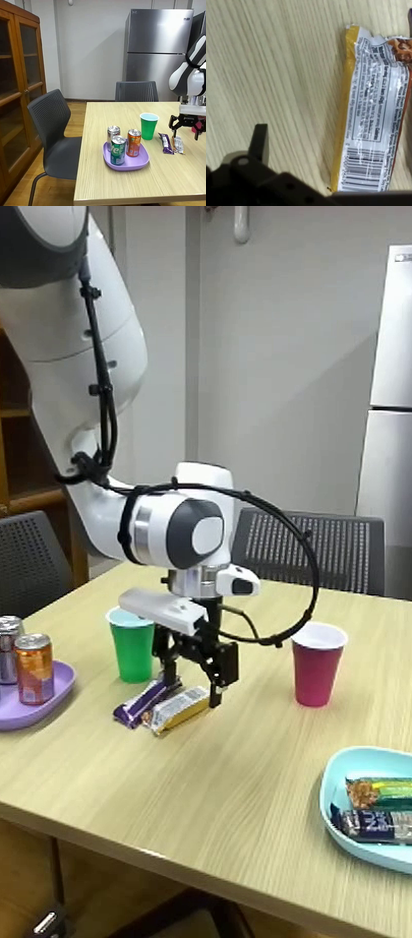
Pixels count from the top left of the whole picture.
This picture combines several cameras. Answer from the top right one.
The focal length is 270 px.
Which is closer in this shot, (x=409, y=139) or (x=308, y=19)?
(x=308, y=19)

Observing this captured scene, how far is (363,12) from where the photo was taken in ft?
0.622

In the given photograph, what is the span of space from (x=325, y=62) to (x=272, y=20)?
0.047 metres

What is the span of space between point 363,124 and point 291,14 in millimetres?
90

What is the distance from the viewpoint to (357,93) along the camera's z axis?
186mm

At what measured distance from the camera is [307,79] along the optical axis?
19.8cm

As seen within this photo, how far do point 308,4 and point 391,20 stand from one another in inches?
2.28

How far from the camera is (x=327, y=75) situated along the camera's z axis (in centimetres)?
19.8

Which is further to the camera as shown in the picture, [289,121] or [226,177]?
[289,121]

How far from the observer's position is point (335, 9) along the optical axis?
0.616ft

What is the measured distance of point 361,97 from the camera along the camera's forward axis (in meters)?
0.186

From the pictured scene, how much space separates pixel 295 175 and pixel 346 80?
3.34 inches

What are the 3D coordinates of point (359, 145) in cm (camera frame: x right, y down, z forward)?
(3.5, 3.0, 19.3)

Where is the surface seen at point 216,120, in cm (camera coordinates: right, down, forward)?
(-7.0, 1.3, 20.1)

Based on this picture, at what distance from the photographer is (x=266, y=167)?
11.0 centimetres

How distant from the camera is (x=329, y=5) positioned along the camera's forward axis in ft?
0.613
